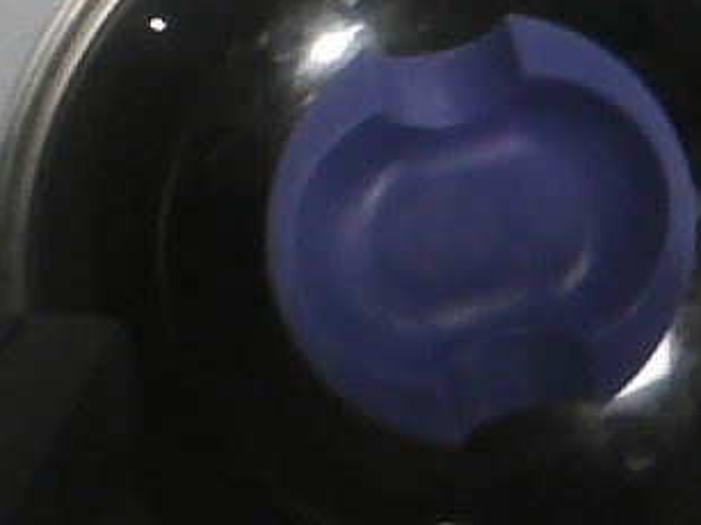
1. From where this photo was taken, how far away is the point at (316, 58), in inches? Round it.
8 inches
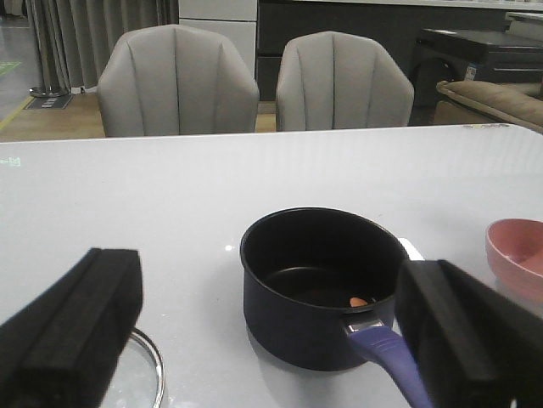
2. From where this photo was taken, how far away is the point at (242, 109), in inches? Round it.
51 inches
